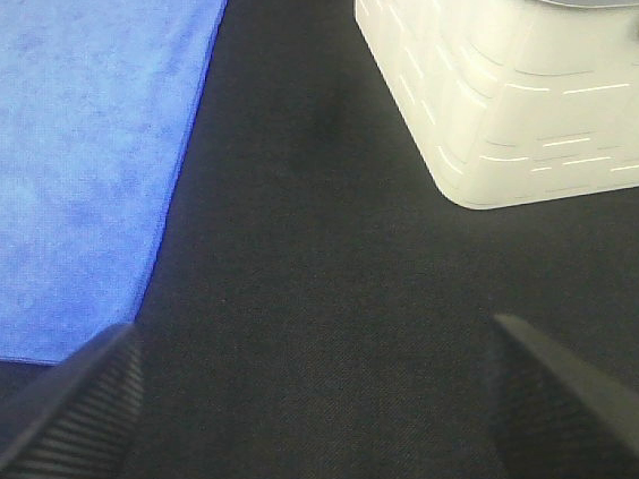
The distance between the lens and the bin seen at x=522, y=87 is 34 centimetres.
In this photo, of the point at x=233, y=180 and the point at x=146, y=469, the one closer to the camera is the point at x=146, y=469.
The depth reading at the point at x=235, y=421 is 35 centimetres.
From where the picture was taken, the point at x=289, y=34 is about 57 centimetres away.
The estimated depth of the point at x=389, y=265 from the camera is 41 centimetres.
